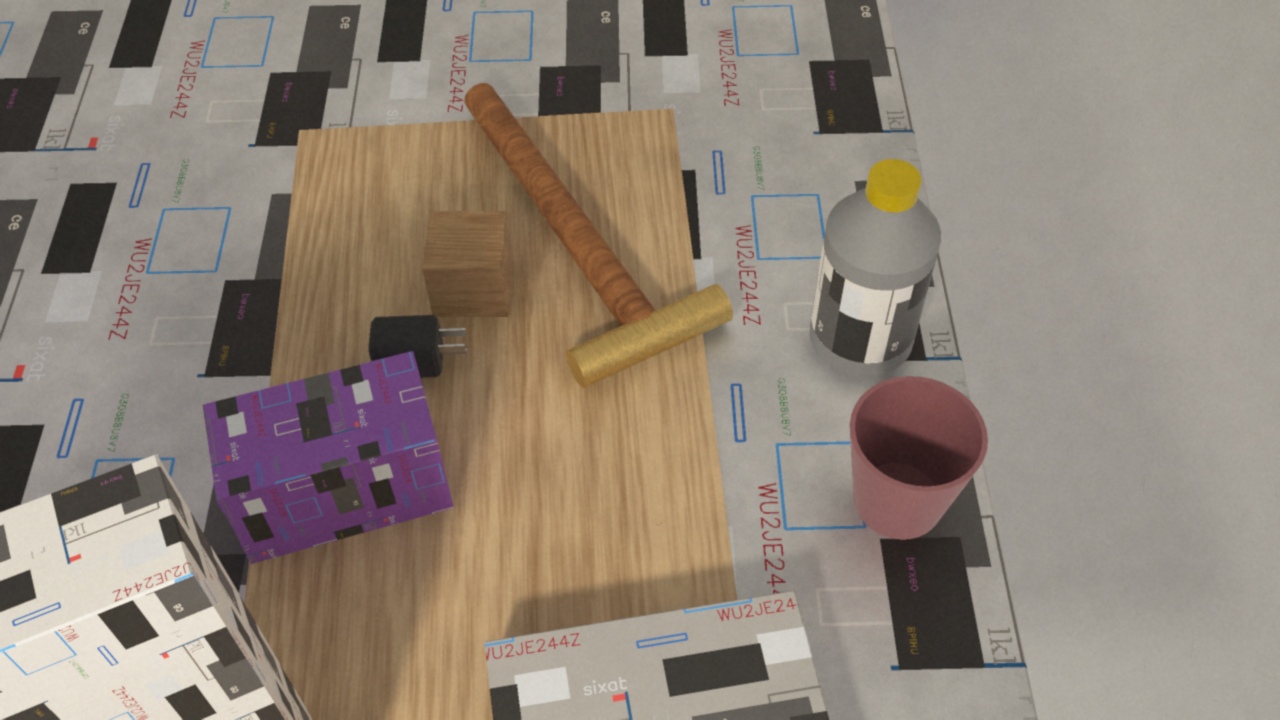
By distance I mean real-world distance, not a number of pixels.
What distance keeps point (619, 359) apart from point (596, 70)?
0.30 m

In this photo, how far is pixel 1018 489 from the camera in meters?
1.83

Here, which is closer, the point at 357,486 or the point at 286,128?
the point at 357,486

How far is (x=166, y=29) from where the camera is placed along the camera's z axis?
104.3 centimetres

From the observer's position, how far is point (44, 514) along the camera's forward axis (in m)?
0.45

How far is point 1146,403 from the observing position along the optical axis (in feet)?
6.29

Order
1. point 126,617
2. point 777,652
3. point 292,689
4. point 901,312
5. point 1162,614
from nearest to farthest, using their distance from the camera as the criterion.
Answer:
point 126,617
point 292,689
point 777,652
point 901,312
point 1162,614

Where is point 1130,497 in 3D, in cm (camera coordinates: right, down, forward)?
(69.4, 19.5, 182.2)

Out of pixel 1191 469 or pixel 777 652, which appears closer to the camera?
pixel 777 652

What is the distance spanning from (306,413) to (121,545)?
11.15 inches

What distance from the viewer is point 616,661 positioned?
2.224 feet

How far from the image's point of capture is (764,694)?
0.67 meters

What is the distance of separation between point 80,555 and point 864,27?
2.550ft

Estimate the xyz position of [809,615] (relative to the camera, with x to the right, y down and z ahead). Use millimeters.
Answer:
(97, 146, 735)

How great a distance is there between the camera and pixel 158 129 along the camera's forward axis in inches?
38.37

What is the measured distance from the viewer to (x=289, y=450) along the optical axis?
0.71 meters

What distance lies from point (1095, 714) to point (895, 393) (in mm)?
1080
